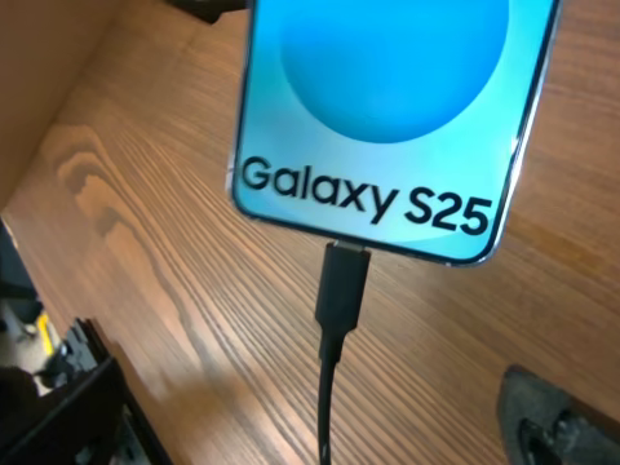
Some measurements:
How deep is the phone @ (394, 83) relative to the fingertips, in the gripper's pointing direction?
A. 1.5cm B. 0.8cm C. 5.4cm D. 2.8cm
D. 2.8cm
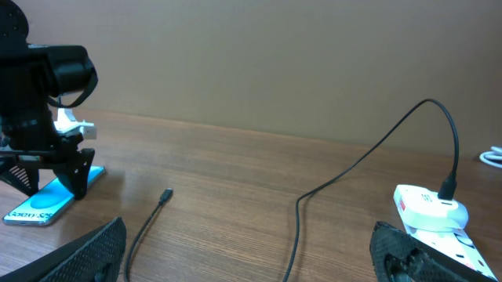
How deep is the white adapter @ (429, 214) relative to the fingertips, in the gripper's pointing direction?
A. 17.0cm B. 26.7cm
A. 17.0cm
